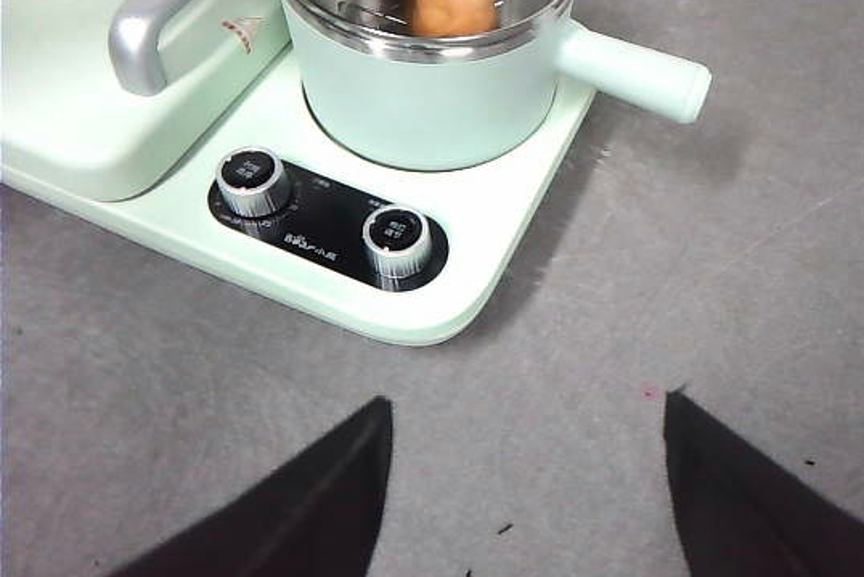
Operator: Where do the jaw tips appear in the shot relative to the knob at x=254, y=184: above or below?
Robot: below
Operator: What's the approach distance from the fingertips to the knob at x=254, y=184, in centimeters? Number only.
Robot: 25.0
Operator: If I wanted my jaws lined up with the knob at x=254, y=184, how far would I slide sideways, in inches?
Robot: 5.4 to the left
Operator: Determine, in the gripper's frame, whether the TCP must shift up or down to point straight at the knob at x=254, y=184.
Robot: down
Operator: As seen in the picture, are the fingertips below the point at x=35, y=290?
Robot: yes
